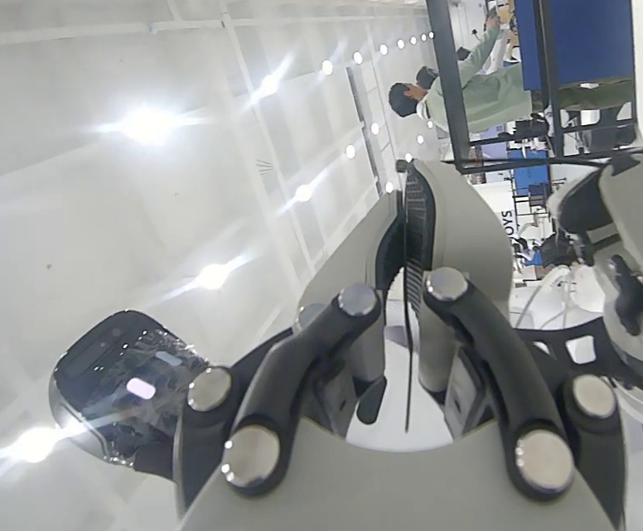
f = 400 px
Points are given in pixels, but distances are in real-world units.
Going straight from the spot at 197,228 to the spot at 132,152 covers 3.0 ft.
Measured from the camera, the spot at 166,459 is 1.9 ft away.
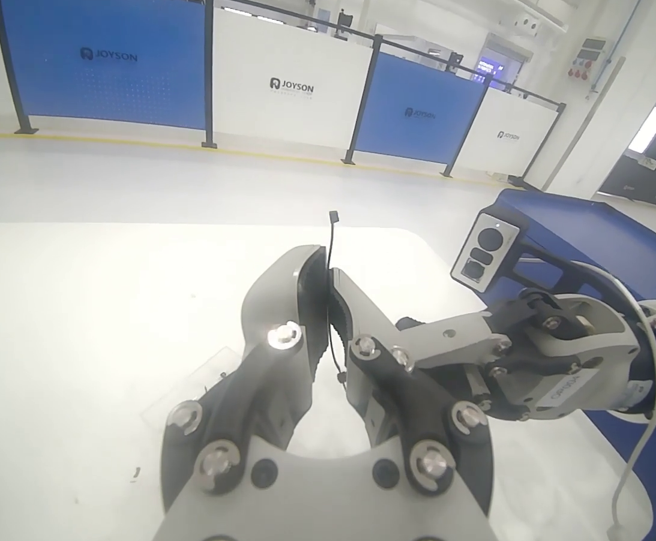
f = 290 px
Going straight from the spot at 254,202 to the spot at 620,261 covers 6.9 ft.
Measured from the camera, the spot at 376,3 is 11.7 ft away.
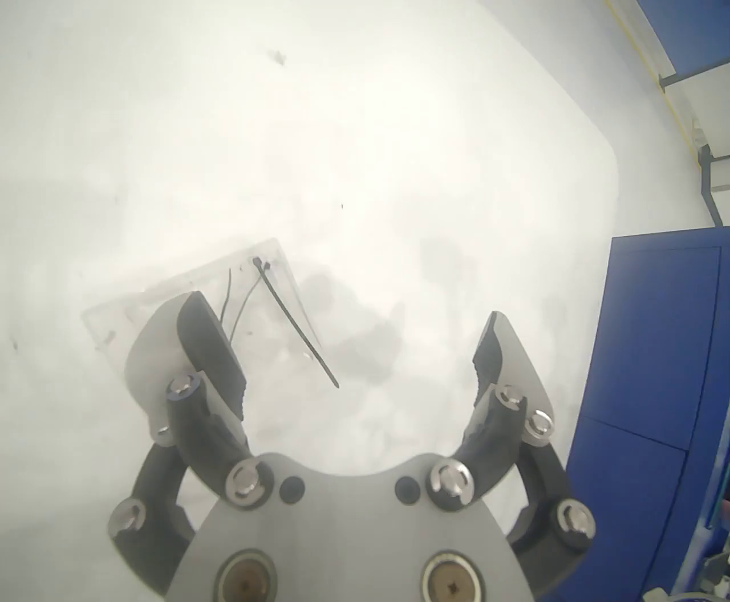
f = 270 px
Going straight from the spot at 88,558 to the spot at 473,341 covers 1.1 ft.
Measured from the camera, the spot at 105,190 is 0.5 ft away.
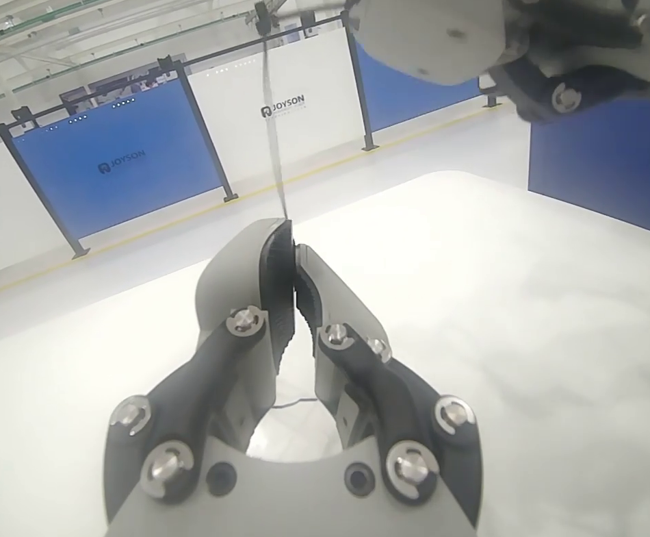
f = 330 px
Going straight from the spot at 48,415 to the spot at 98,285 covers 7.7 ft.
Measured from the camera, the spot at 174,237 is 8.8 ft away.
